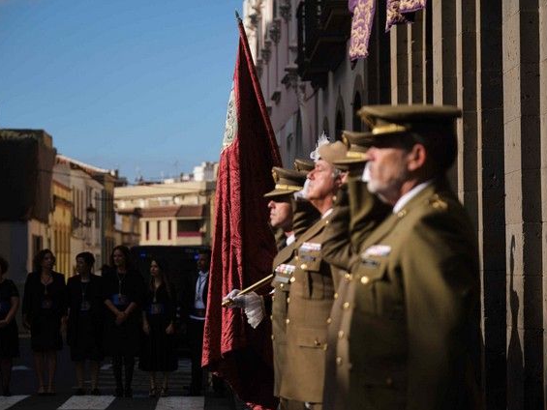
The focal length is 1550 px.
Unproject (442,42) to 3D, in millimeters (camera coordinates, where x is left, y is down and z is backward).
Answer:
(-1456, -1402, -13306)

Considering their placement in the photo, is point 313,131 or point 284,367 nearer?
point 284,367

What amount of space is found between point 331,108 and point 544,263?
1731cm

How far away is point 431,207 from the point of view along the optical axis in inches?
227

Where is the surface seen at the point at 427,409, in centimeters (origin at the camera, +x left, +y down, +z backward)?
(-58, 77, -582)

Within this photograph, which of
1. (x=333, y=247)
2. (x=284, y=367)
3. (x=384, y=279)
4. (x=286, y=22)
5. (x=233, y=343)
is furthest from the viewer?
(x=286, y=22)

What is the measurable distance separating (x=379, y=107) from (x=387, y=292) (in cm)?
72

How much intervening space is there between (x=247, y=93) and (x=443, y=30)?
1781 mm

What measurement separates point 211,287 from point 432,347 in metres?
7.49

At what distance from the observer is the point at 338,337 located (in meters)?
6.20

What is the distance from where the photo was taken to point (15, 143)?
64.7 metres

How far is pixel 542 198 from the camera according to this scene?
33.5 ft

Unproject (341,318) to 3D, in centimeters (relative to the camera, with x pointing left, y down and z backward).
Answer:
(-27, 46, -622)

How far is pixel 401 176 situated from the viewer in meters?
5.85

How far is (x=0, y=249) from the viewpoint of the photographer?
2542 inches

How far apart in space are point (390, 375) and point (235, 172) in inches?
286

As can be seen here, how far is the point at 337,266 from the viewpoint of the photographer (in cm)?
705

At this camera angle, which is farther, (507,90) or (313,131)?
(313,131)

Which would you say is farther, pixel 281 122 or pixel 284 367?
pixel 281 122

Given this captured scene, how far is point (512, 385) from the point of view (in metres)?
10.7

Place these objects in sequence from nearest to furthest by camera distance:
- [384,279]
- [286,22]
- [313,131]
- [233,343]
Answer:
[384,279] < [233,343] < [313,131] < [286,22]

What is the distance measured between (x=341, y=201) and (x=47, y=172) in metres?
66.5

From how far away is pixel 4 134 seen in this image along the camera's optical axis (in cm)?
6631
